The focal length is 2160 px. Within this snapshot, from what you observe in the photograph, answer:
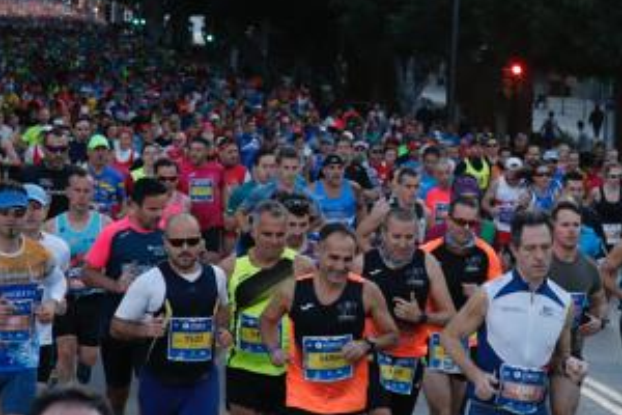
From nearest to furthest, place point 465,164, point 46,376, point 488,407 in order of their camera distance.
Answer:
point 488,407 → point 46,376 → point 465,164

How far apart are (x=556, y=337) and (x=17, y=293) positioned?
2780mm

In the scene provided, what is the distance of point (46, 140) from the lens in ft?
70.9

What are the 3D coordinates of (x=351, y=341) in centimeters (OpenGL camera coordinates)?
(18, -61, -983)

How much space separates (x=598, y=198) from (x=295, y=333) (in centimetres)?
888

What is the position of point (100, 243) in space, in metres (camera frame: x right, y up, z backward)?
(-1.17, -0.20, -12.20)

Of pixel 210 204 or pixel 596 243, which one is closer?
pixel 596 243

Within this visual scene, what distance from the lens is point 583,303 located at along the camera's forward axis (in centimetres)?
1223

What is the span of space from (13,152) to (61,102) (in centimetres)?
2137

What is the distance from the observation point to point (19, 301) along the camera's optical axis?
10598 millimetres

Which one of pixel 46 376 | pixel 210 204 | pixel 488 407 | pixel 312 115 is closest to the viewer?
pixel 488 407

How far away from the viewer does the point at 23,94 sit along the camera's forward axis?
60247 mm

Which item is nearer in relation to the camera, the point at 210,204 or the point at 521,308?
the point at 521,308

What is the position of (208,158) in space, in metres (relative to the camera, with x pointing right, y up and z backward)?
(-0.93, 0.44, -19.67)

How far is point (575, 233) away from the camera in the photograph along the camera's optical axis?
1202 cm

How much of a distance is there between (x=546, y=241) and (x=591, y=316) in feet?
9.33

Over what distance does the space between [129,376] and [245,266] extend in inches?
63.1

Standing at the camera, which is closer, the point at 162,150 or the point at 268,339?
the point at 268,339

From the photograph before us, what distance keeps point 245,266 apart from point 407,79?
62206 millimetres

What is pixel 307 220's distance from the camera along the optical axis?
13.9 metres

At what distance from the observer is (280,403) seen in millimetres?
10637

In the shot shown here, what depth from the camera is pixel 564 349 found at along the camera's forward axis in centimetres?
974

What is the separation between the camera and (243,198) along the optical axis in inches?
697
